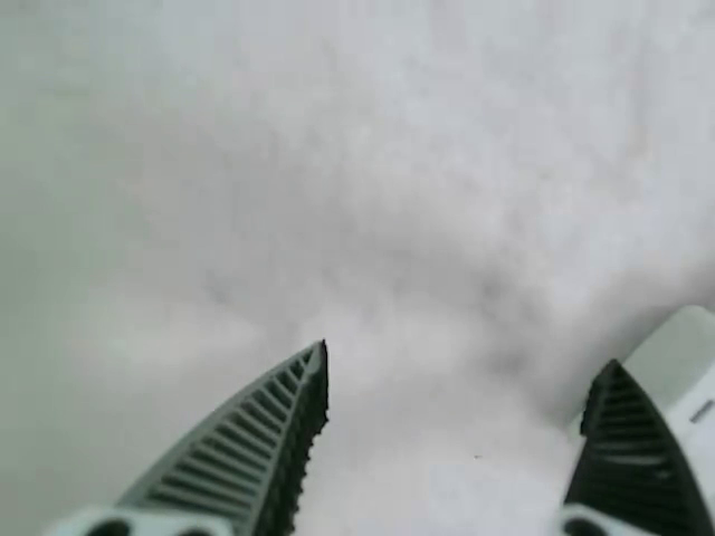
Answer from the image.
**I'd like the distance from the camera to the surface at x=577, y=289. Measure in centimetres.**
Its depth is about 12.8 cm.

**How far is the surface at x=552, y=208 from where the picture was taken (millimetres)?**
I'd say 121 mm.

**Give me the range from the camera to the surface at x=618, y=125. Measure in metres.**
Roughly 0.114 m.

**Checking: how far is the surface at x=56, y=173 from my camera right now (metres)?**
I'd estimate 0.122 m.

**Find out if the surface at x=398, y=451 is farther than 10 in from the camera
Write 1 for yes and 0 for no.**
0

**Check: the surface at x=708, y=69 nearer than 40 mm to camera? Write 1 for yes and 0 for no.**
0

